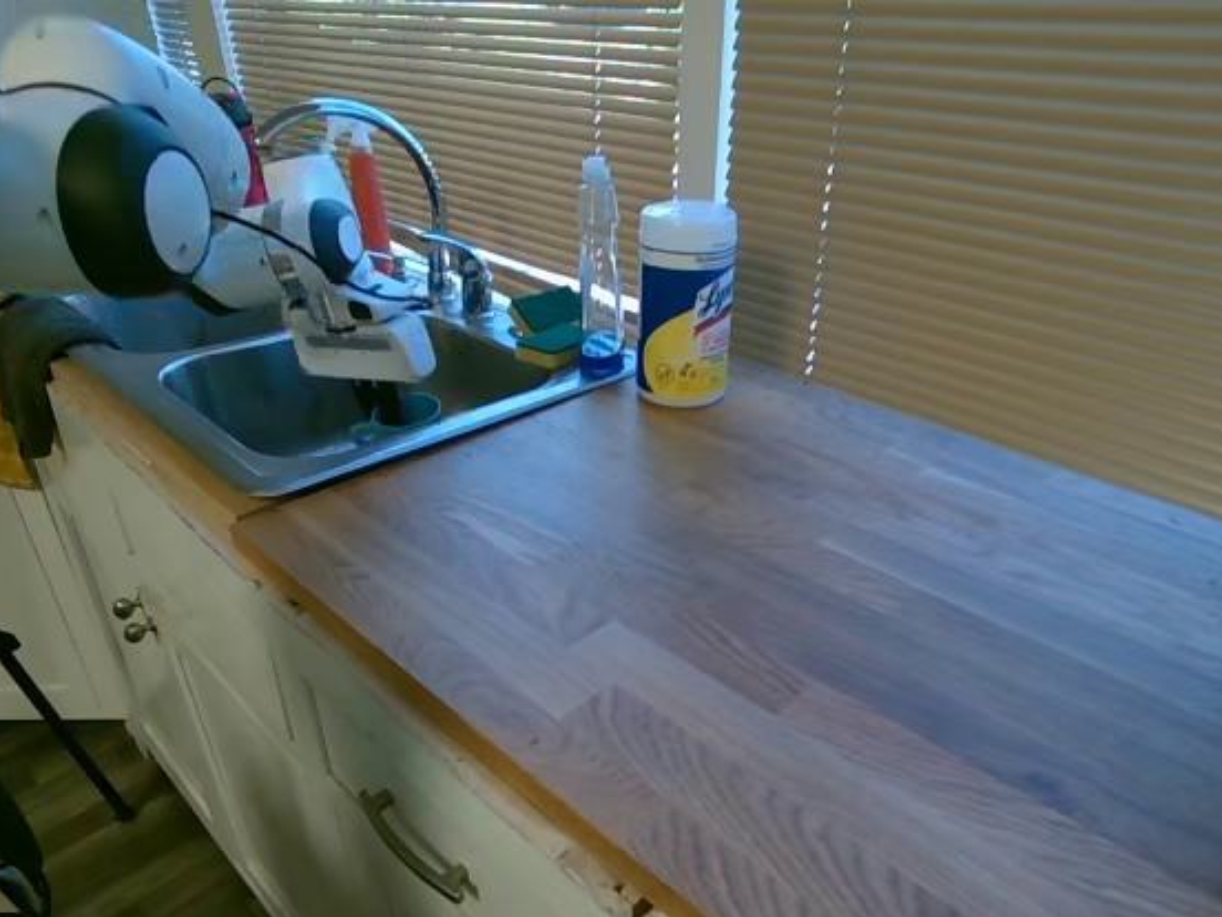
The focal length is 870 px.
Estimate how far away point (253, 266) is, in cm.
85.4
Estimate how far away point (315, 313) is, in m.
0.98
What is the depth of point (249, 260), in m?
0.85
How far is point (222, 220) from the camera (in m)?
0.68
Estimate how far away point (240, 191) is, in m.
0.67
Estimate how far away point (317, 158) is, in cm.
90.4
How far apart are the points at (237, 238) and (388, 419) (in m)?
0.28
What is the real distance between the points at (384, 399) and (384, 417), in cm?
2.7
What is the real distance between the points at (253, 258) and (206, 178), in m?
0.23
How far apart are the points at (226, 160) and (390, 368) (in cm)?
38.1
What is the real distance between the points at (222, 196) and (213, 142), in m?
0.04
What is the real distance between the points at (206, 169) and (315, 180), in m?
0.28
